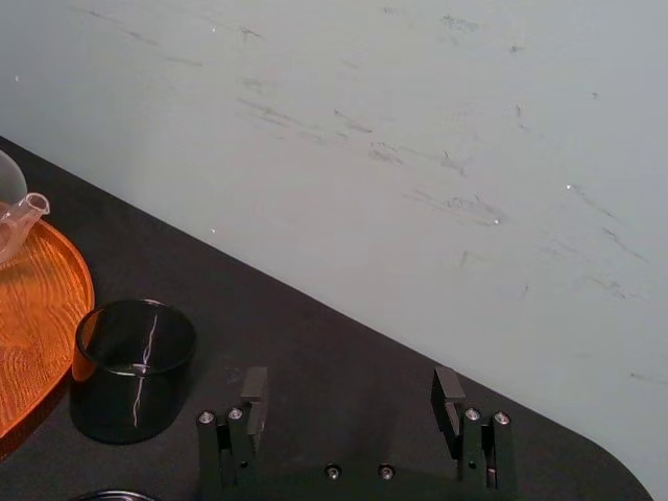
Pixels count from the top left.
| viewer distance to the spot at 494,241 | 371 mm |
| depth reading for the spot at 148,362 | 284 mm |
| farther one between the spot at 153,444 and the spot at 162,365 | the spot at 162,365 |
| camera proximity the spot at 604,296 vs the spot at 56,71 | the spot at 604,296 |
